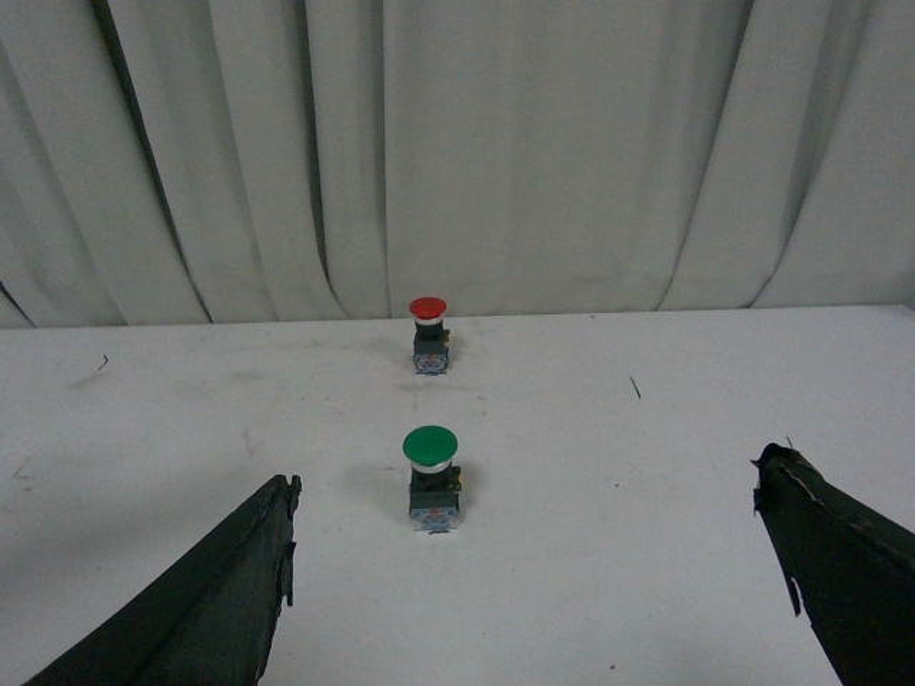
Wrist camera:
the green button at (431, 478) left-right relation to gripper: left
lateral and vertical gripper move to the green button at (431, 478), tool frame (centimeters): left: 3 and down: 20
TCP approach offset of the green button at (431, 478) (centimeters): 22
